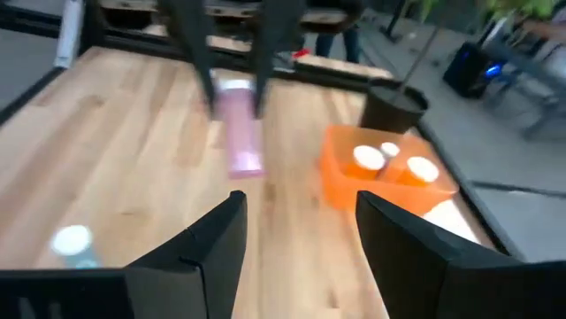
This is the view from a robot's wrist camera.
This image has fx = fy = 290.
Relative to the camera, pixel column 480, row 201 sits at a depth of 48 centimeters.
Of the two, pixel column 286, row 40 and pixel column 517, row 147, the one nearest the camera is pixel column 286, row 40.
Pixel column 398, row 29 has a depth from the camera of 441 centimeters.
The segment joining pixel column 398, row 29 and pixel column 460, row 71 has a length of 167 centimeters.
